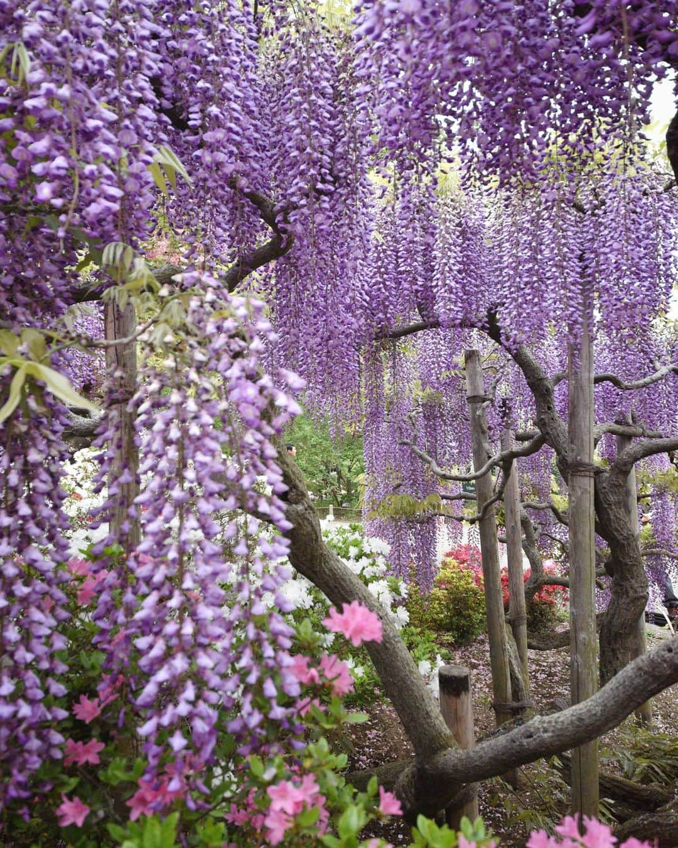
<question>How wide must the gripper open to fit around the wooden stake at (581, 563)? Give it in meters.</question>
<answer>0.10 metres</answer>
<question>Test: the thick tree limb at (349, 591) width greater than 0.3 metres? Answer yes or no.</question>
<answer>no</answer>
<question>Find the distance between the wooden stake at (581, 563) and the camera. Give it in meters.</question>
<answer>3.44 metres</answer>
